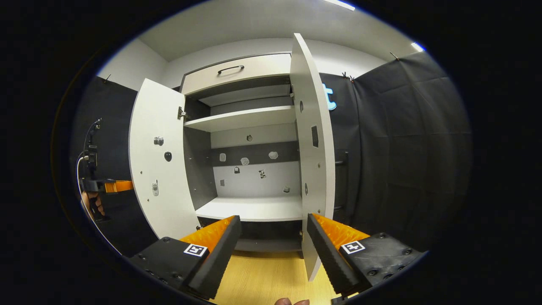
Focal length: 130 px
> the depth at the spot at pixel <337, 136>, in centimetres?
75.8
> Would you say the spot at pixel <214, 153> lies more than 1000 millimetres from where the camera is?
no
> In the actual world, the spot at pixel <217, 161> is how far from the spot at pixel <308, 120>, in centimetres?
55.8
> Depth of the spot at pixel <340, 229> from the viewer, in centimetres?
8.8
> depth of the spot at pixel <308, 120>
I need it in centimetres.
25.4
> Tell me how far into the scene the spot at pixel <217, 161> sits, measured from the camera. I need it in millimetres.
660
